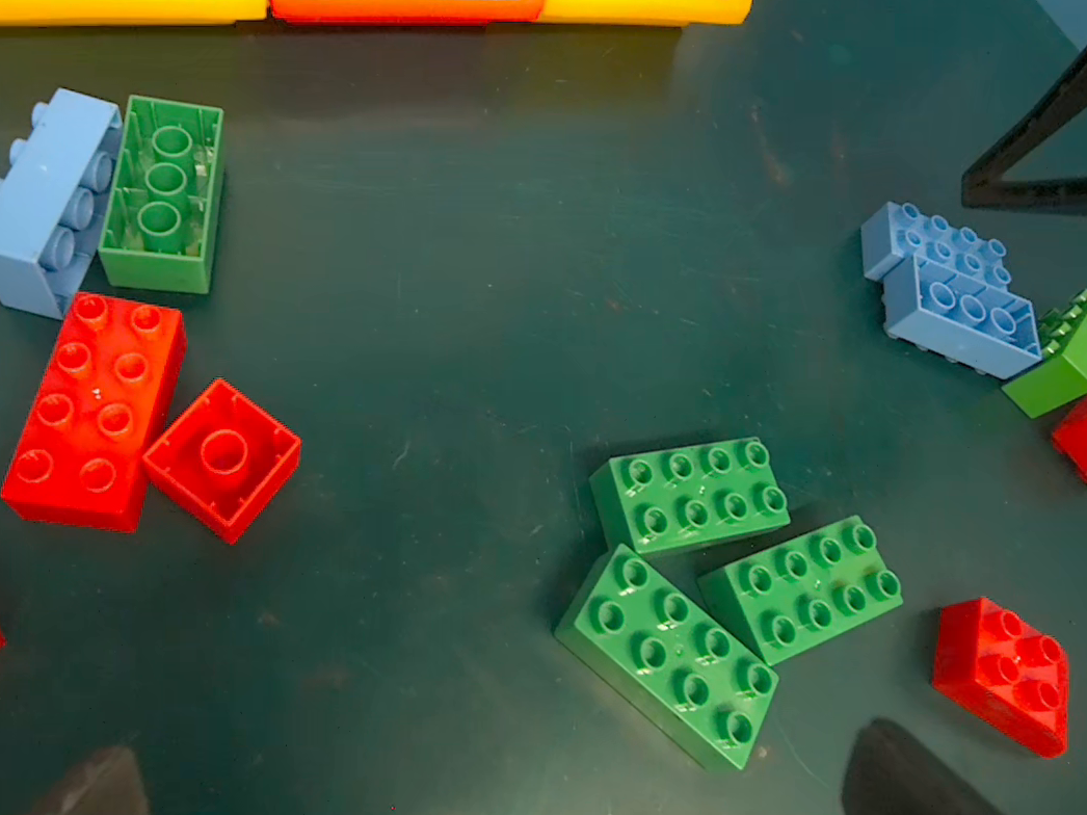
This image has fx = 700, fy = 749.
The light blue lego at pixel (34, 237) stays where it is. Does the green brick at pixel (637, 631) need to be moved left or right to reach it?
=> left
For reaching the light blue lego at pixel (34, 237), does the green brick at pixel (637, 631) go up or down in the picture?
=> up
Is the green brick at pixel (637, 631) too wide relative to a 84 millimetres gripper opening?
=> no
